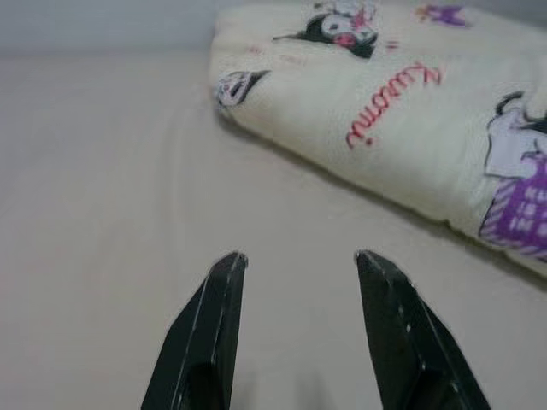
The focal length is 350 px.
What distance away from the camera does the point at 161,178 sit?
1.456ft

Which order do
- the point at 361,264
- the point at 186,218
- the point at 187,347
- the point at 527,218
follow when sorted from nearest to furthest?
the point at 187,347
the point at 361,264
the point at 527,218
the point at 186,218

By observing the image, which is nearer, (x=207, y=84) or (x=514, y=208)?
(x=514, y=208)

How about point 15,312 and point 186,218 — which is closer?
point 15,312

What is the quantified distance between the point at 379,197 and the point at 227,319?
356mm

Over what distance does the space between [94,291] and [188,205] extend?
0.134 m

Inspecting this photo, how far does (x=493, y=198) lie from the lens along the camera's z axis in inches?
11.98

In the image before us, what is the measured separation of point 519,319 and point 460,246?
0.082m

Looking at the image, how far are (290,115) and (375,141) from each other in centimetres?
11.5

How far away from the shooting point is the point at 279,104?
43.8 cm

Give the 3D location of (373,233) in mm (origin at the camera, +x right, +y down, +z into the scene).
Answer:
(103, 29, 368)

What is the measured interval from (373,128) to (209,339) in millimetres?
344

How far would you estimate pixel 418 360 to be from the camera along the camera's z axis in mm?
68

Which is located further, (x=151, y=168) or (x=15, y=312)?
(x=151, y=168)

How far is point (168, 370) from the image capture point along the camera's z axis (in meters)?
0.066

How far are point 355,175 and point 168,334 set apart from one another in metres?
0.353

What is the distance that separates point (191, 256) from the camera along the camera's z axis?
13.66 inches

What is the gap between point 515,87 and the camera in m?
0.381

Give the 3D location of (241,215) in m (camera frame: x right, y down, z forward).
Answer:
(-0.038, 0.011, 0.391)

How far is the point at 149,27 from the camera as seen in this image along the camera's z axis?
0.820m

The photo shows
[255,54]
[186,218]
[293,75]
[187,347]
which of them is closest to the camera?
[187,347]

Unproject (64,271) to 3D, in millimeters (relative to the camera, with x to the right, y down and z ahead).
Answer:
(-201, 62, 332)

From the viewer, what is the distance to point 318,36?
717 mm
